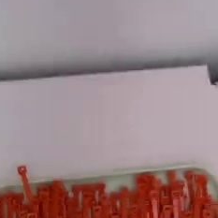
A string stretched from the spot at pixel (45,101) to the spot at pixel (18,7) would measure 124 millimeters.
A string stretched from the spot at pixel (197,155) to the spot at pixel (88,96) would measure 149 millimeters.
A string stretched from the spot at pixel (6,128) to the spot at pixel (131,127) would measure 146 millimeters.
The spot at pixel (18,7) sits 370 millimeters from the camera.
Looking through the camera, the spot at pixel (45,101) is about 454 millimeters away.
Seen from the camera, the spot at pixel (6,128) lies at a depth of 443 millimeters.
